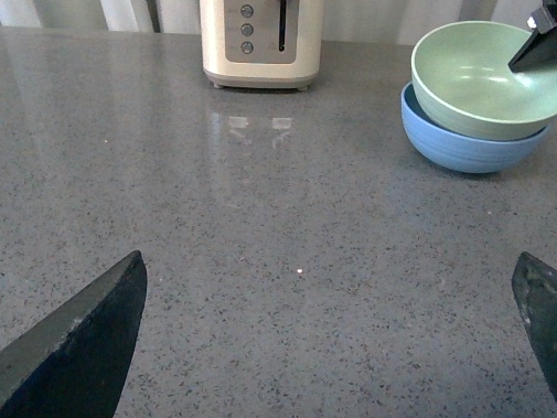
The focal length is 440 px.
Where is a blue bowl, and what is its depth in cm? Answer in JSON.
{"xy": [459, 152], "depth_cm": 38.2}
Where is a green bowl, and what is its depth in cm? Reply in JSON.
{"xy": [469, 92], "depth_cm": 45.1}
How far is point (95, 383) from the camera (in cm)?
7.8
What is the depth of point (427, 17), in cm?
74.9
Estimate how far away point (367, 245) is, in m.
0.330
